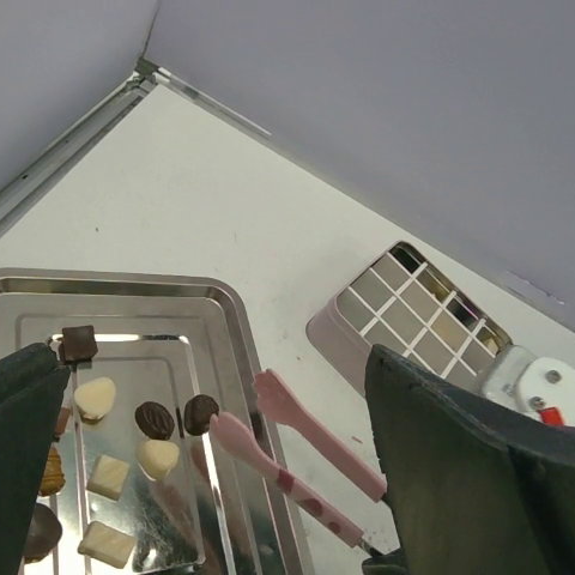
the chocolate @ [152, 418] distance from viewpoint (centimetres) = 42.8
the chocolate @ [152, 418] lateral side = left
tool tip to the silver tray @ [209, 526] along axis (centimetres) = 3.4
